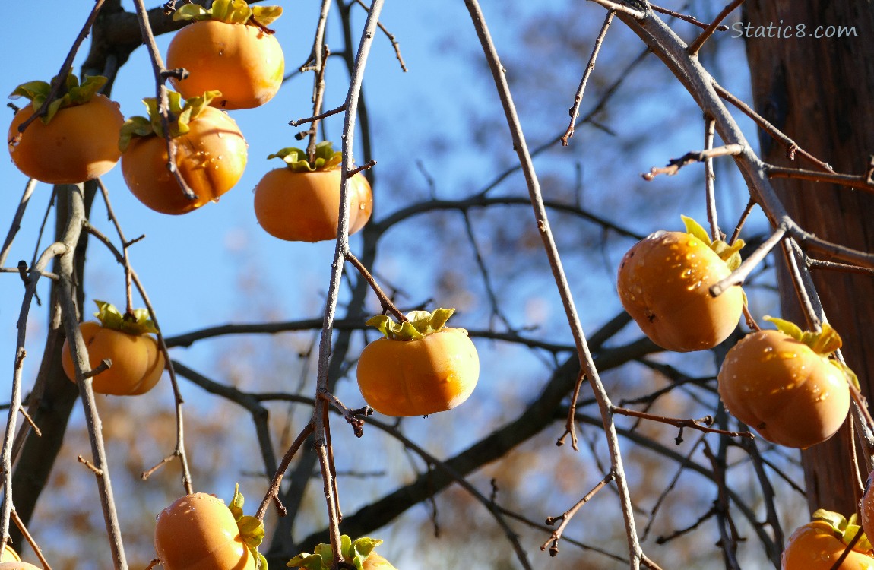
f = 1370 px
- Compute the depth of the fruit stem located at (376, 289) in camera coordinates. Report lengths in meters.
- approx. 0.754 m
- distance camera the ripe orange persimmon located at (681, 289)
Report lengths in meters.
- approx. 0.731 m
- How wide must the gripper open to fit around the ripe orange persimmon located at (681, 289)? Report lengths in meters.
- approx. 0.071 m
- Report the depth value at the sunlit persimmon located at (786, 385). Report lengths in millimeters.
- approx. 703 mm
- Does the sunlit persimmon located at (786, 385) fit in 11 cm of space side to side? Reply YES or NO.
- YES
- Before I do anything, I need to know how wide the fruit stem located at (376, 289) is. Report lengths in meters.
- approx. 0.004 m
